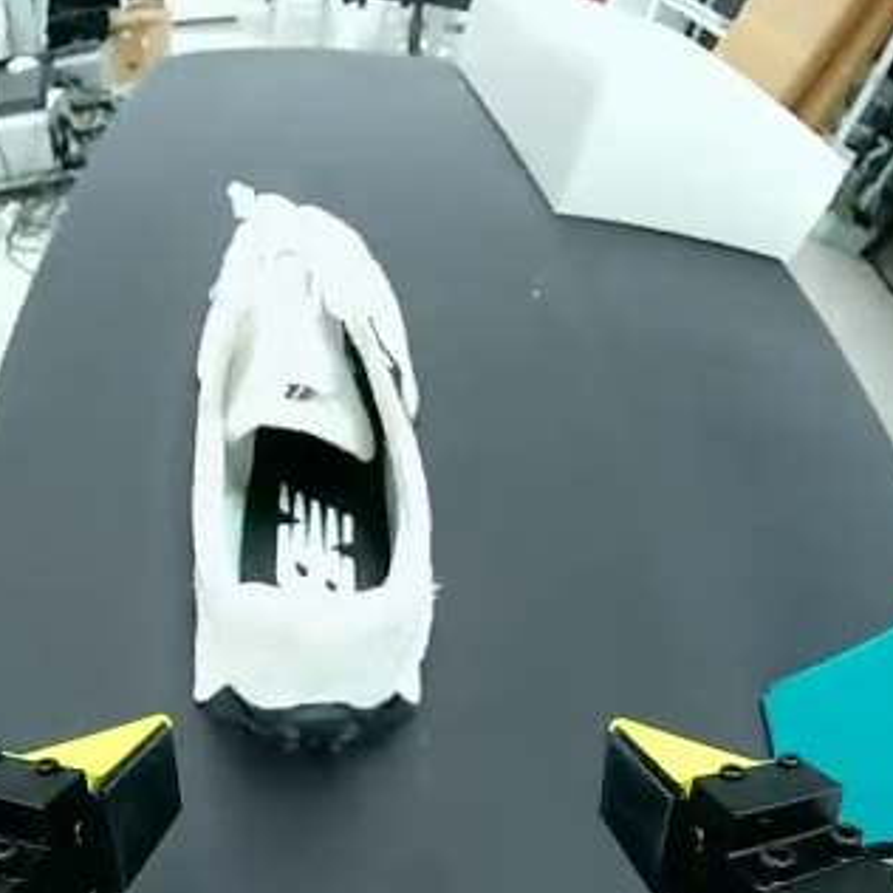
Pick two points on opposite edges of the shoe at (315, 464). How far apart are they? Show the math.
True size ≈ 7.8 cm
Opposite edges: (195, 467), (418, 463)
Size in the image = √((418 − 195)² + (467 − 463)²) = 223 px
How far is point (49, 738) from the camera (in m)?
0.21
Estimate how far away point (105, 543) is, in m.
0.26
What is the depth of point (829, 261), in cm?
226.9
